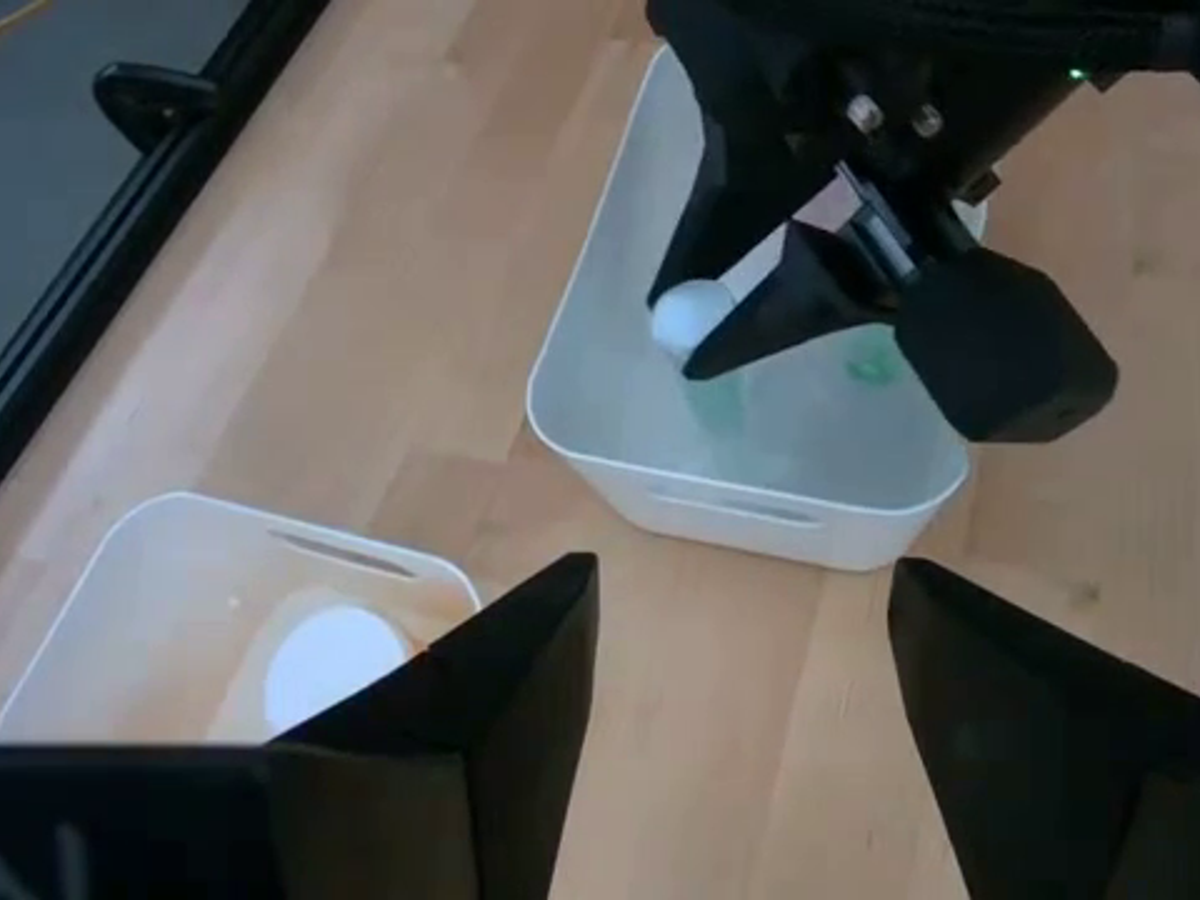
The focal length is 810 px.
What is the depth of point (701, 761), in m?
0.287
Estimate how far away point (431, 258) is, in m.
0.410
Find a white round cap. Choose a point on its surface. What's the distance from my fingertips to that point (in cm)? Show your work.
Where the fingertips would meet: at (749, 600), depth ≈ 11.0 cm
White round cap: at (336, 663), depth ≈ 24.3 cm
Forward = object depth − fingertip depth = 24.3 − 11.0 = 13.3 cm
Right of the fingertips ≈ -11.2 cm
Down from the fingertips ≈ 4.3 cm
Total distance = √(forward² + right² + down²) = √(13.3² + (-11.2)² + 4.3²) = 17.9 cm
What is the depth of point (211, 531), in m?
0.280
